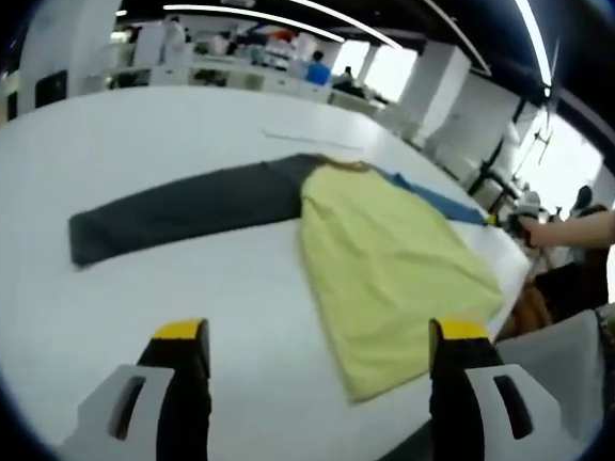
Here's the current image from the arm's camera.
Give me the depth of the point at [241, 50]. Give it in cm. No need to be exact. roughly 419 cm
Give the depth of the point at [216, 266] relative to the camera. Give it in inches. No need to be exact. roughly 8 in
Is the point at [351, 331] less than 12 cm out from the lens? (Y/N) N
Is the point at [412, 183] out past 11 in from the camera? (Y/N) Y
